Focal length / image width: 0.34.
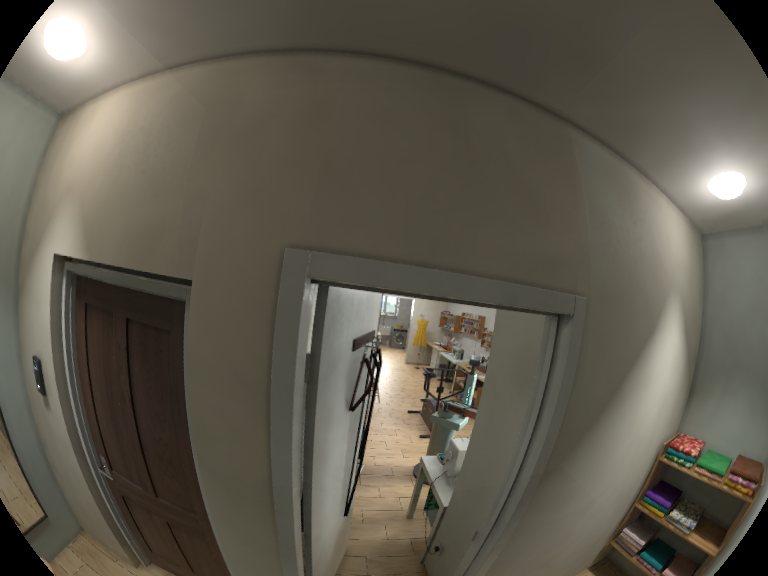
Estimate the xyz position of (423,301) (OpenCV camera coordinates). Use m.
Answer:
(1.253, 0.428, 8.299)

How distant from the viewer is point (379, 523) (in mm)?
1730

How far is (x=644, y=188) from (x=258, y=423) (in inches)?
70.25

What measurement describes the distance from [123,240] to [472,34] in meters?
1.182

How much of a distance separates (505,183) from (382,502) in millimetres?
2846

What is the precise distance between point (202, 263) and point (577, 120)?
131.9cm

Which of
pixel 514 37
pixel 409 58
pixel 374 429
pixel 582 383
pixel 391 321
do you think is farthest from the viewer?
pixel 391 321

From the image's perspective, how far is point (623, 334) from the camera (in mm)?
708

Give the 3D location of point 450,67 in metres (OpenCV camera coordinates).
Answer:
(0.212, -0.704, 0.616)

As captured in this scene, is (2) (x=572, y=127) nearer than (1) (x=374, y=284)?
No

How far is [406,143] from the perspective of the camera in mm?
615

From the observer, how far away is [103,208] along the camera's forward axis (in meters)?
0.497

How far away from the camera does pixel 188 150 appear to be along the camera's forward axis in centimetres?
54.3

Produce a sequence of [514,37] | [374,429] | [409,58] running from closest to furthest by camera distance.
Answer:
[514,37]
[409,58]
[374,429]

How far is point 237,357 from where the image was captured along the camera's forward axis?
0.560 m

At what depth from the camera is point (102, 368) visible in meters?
0.603

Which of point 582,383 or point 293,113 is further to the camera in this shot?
point 582,383

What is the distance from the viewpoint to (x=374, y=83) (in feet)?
1.996

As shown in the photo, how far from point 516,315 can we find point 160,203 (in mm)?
1406

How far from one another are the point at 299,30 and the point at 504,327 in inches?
57.00

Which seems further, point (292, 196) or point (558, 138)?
point (558, 138)

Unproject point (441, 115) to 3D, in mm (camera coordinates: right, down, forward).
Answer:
(164, -492, 629)

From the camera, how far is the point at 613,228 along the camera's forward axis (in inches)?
27.79
